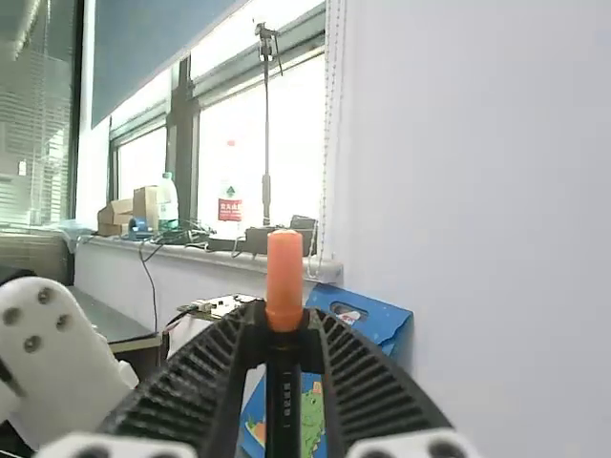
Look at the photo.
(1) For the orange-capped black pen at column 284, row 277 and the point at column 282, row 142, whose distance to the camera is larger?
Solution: Looks like the point at column 282, row 142.
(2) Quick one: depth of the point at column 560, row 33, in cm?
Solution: Its depth is about 45.7cm.
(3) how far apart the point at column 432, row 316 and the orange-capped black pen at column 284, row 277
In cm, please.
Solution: Estimated: 47.2cm.
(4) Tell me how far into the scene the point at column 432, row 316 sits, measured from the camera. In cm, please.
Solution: It's 54.9cm away.
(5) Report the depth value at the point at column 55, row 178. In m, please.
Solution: About 1.918m.
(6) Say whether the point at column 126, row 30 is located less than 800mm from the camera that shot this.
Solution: No
